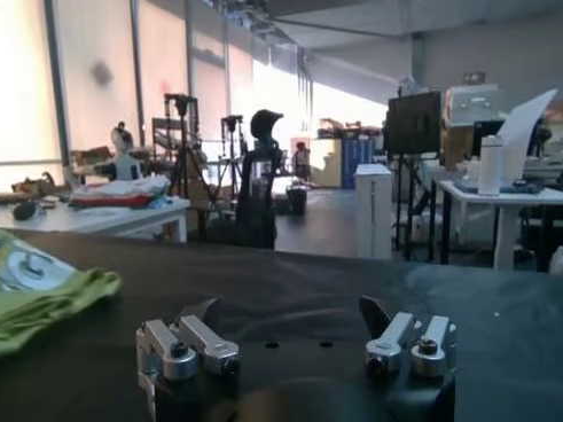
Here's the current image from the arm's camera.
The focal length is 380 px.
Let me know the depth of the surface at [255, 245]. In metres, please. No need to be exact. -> 2.13 m
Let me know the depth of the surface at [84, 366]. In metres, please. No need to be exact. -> 0.34 m
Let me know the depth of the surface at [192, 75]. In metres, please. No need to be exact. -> 5.91 m
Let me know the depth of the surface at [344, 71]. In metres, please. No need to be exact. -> 7.02 m
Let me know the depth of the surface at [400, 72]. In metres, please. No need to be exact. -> 6.85 m
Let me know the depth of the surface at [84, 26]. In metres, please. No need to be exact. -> 4.08 m
